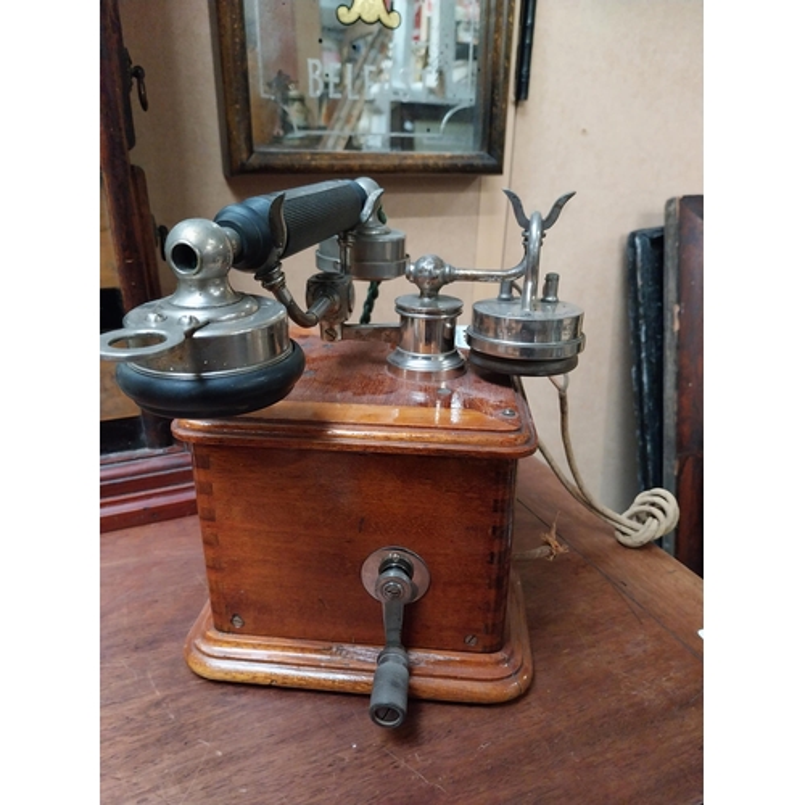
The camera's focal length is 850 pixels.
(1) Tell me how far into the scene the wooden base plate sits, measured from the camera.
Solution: 503mm
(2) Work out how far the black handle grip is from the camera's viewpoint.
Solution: 460mm
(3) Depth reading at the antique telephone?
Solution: 463mm
